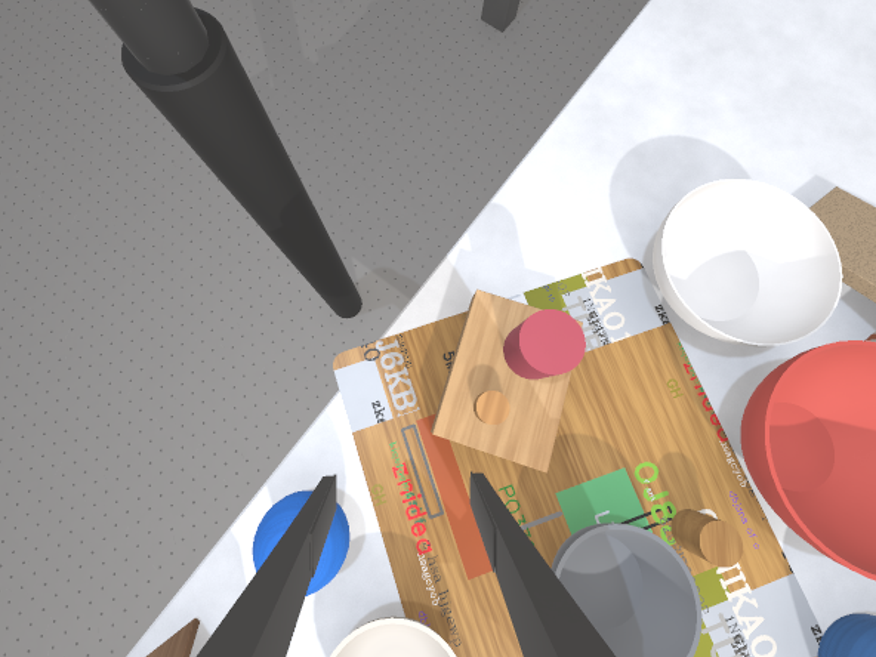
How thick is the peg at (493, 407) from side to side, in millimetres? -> 21mm.
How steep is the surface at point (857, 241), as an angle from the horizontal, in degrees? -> 15°.
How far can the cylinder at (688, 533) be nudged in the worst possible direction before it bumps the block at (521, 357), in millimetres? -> 100mm.
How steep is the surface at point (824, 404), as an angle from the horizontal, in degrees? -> 43°.
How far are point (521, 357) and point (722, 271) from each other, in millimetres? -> 199mm.
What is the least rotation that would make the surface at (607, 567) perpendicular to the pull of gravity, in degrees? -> 0°.
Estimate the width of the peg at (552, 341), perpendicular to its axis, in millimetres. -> 39mm.
